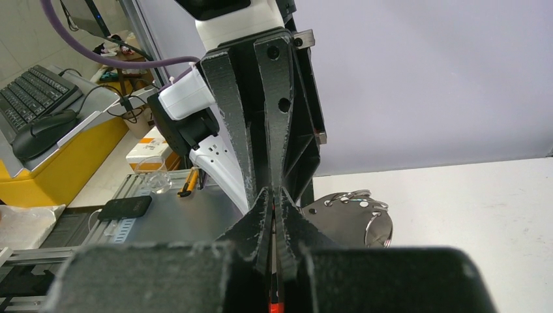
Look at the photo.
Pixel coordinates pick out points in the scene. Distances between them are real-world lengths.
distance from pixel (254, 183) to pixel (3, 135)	22.8 in.
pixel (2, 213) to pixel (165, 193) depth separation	48.1 in.
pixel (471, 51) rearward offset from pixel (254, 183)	17.3 in.
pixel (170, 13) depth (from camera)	24.0 in.
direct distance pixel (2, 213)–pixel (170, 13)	95.8 in.
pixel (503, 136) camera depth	29.8 in.
